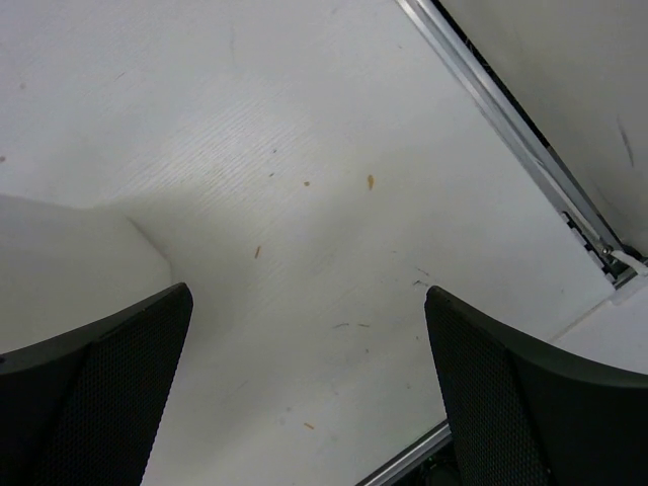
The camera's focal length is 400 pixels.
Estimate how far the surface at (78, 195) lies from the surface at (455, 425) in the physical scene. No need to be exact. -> 40 cm
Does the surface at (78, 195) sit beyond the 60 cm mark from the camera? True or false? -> False
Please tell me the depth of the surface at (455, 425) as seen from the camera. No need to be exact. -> Looks like 12 cm.
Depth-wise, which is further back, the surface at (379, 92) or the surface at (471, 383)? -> The surface at (379, 92) is further.
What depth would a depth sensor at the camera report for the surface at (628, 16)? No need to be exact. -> Its depth is about 24 cm.
